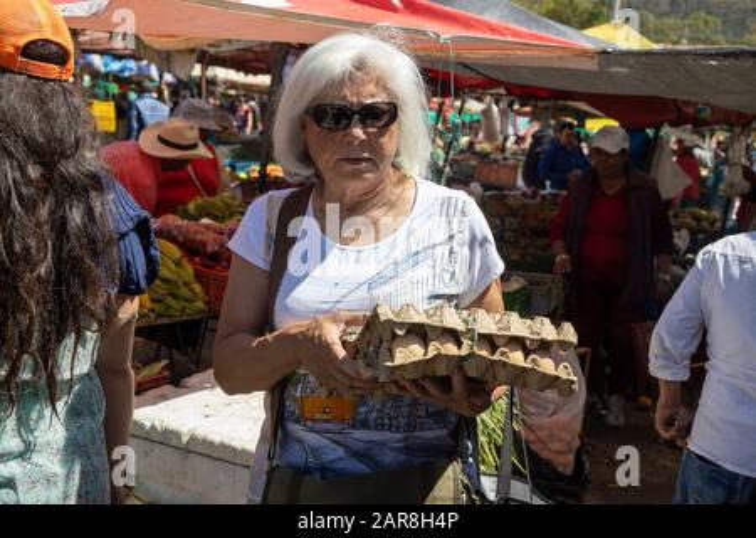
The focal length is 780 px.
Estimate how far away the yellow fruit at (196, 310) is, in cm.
475.0
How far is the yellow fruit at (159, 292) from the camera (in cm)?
461.9
